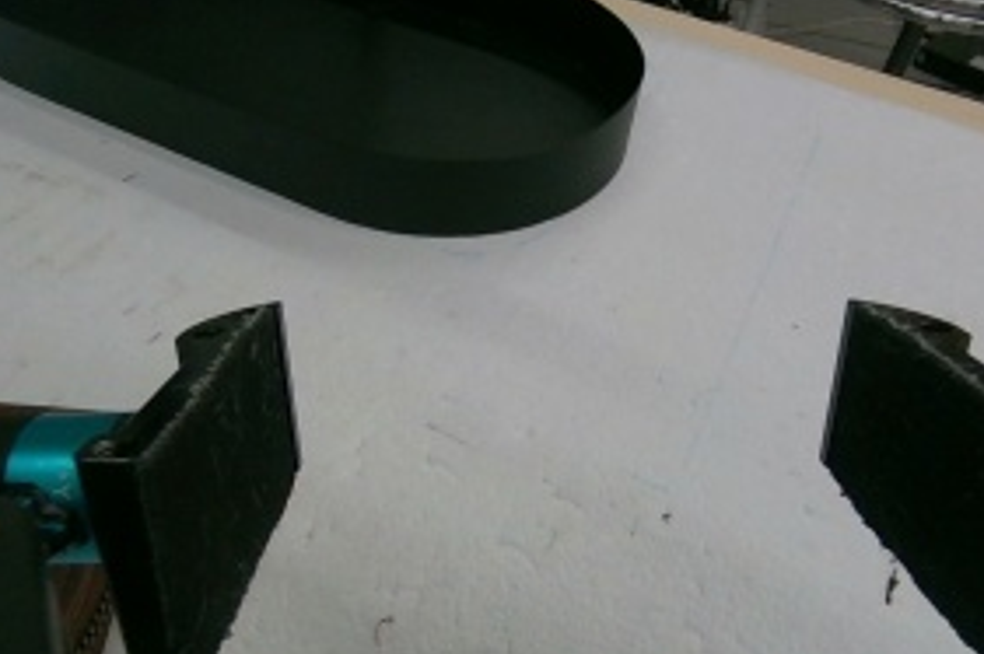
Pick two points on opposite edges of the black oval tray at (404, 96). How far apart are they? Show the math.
Physical size: about 21.6 cm
Opposite edges: (61, 103), (632, 103)
Size in pixels = 632 - 61 = 571 px
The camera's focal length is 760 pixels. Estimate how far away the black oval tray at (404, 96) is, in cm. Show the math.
Depth = focal length * physical size / size in pixels = 760 * 21.6 / 571 = 28.7 cm
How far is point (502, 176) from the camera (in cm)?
24.1
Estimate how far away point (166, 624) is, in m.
0.072
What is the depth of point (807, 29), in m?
1.865
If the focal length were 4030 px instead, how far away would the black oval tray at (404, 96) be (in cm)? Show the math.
Depth = focal length * physical size / size in pixels = 4030 * 21.6 / 571 = 152.4 cm
